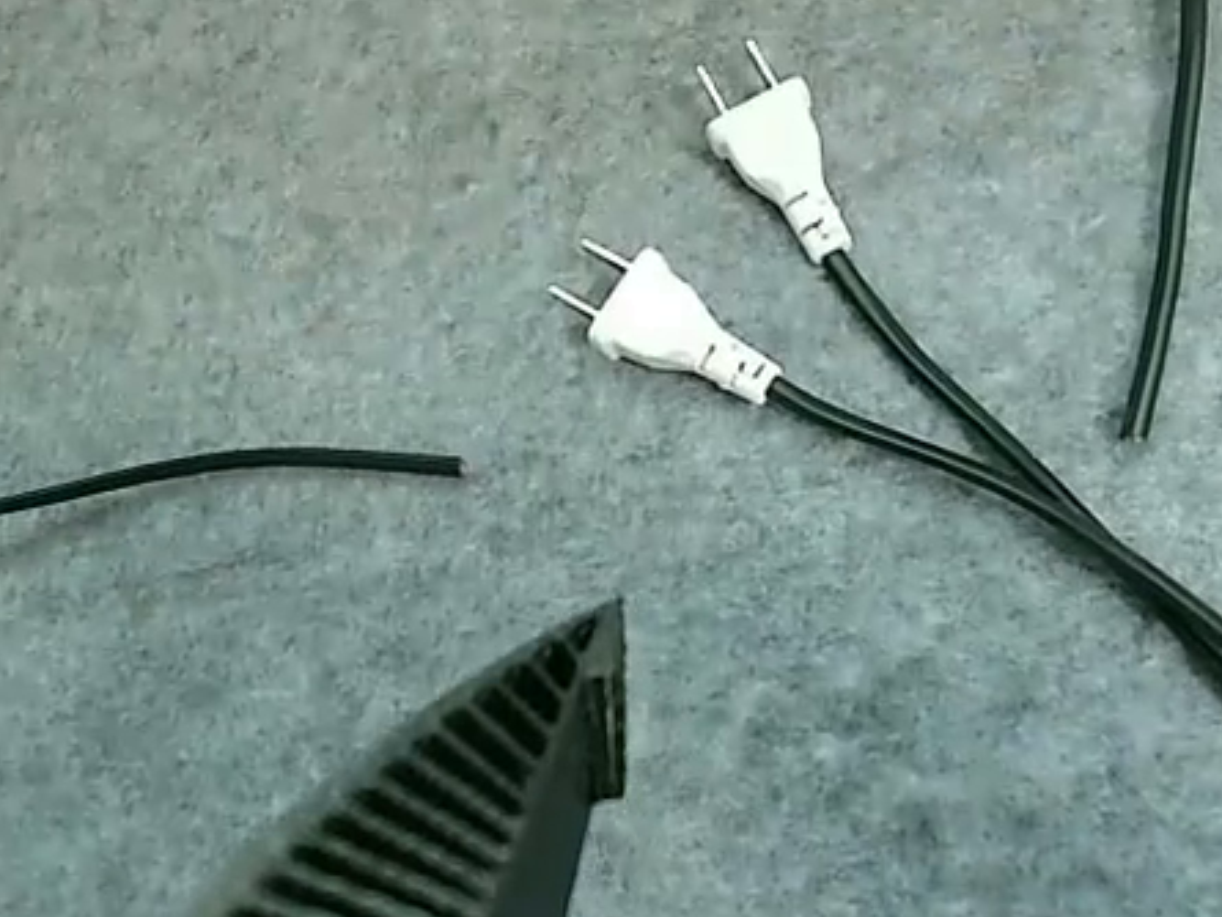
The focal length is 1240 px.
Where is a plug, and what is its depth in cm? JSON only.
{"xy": [654, 322], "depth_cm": 25.6}
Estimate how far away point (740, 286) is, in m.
0.268
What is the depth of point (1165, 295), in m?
0.244
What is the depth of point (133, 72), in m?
0.322
